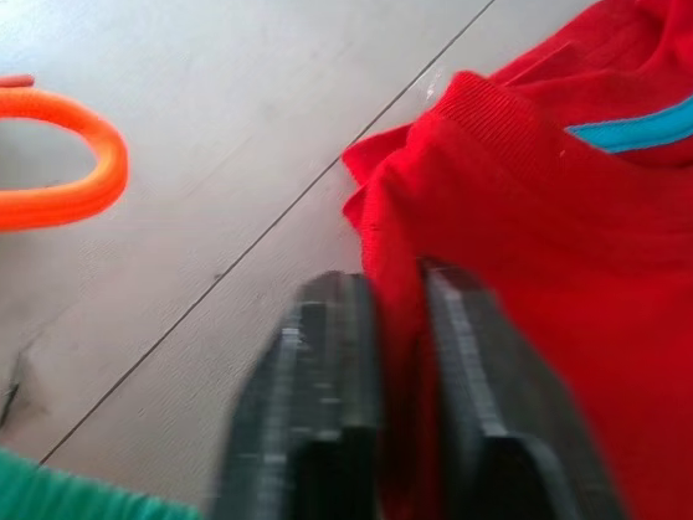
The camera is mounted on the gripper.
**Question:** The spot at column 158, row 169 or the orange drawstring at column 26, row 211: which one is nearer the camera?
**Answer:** The orange drawstring at column 26, row 211, it seems.

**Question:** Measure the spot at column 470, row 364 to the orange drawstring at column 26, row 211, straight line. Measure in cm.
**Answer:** Just about 6.8 centimeters.

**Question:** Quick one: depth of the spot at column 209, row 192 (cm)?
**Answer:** Maybe 11.2 centimeters.

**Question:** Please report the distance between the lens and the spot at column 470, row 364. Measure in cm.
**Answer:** The camera is 6.3 centimeters from the spot at column 470, row 364.

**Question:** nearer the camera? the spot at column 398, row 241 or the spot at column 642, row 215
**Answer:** Closer: the spot at column 398, row 241

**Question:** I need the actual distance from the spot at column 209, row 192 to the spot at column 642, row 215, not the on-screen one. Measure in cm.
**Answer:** About 9.9 centimeters, straight-line.

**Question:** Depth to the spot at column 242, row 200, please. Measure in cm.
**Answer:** About 11.2 centimeters.

